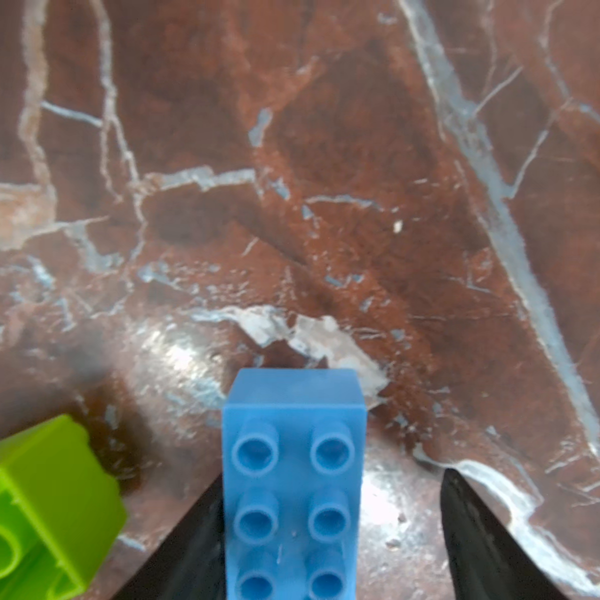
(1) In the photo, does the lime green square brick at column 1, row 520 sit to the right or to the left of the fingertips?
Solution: Left
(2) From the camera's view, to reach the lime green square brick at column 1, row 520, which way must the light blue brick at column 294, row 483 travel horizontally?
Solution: Left
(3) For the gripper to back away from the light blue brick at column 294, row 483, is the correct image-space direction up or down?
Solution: Down
